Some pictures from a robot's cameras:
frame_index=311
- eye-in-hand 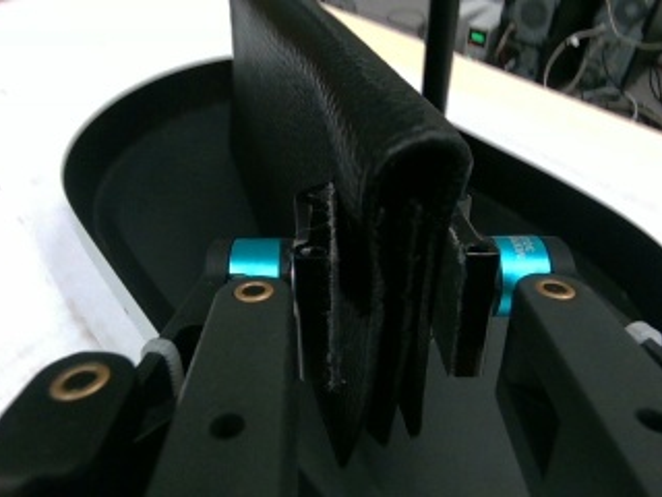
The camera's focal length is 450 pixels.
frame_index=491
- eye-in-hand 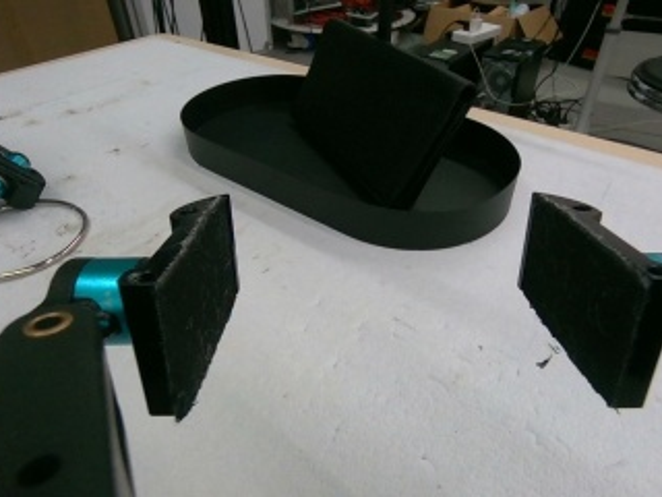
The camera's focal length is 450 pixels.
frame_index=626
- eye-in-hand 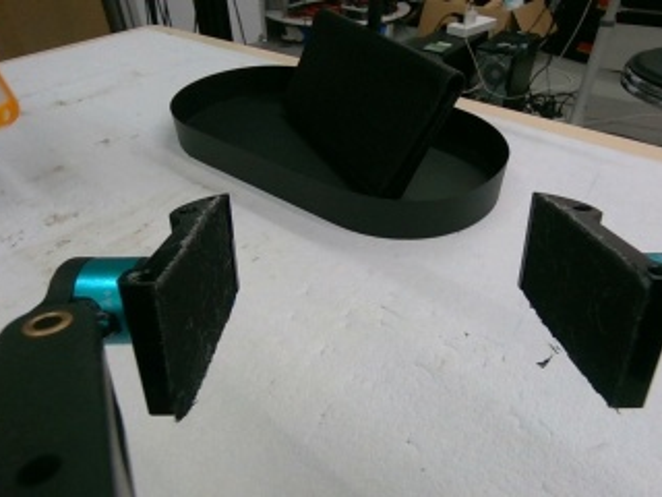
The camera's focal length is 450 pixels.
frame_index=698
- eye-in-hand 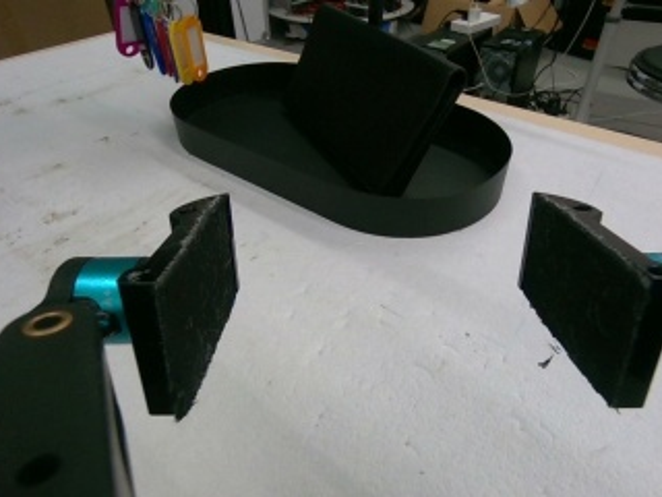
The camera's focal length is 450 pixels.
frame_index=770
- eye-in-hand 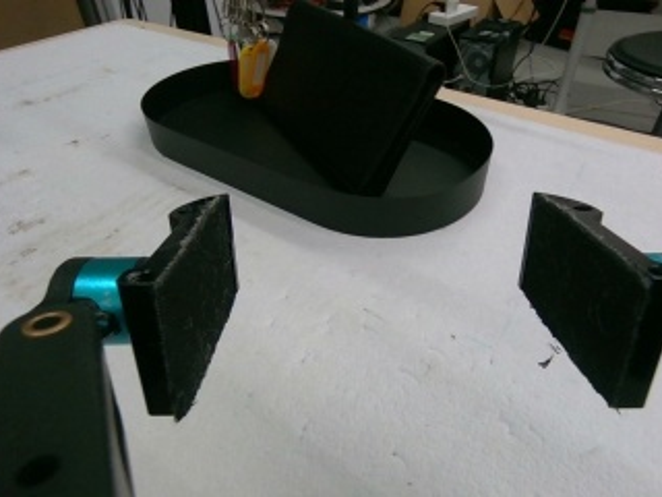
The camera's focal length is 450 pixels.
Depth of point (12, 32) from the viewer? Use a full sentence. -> Judging by eye, point (12, 32) is 1671 mm from the camera.
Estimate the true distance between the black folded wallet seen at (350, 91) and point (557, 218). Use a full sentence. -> distance from the black folded wallet seen at (350, 91) to point (557, 218) is roughly 242 mm
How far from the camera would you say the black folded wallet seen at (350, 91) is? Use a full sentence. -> The black folded wallet seen at (350, 91) appears at a camera distance of 312 mm.
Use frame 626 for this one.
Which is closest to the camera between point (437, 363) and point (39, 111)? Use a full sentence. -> Of point (437, 363) and point (39, 111), the lower depth value goes to point (437, 363).
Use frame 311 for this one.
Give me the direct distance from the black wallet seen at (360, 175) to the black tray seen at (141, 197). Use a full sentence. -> distance from the black wallet seen at (360, 175) to the black tray seen at (141, 197) is roughly 182 mm
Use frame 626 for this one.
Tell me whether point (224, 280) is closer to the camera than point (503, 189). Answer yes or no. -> Yes.
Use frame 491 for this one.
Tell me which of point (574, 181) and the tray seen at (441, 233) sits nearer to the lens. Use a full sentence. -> Of point (574, 181) and the tray seen at (441, 233), the shallower in depth is the tray seen at (441, 233).
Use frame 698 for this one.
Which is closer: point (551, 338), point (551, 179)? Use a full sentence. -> Out of point (551, 338) and point (551, 179), closest to the camera is point (551, 338).
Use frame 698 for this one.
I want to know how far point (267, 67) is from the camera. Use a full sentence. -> The distance from the camera to point (267, 67) comes out to 447 mm.
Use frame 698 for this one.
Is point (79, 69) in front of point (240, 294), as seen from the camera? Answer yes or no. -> No.
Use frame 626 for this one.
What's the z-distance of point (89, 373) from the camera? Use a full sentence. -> The depth of point (89, 373) is 61 mm.
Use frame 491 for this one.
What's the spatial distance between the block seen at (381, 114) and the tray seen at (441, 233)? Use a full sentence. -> The distance of the block seen at (381, 114) from the tray seen at (441, 233) is about 105 mm.
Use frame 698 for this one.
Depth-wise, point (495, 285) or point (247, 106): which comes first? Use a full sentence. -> Depth-wise, of point (495, 285) and point (247, 106), the nearer is point (495, 285).
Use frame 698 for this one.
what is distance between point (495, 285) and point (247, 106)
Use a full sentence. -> A straight line from point (495, 285) to point (247, 106) would be 304 mm long.
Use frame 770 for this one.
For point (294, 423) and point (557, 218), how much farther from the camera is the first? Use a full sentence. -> The front-to-back separation from point (557, 218) back to point (294, 423) is 91 mm.
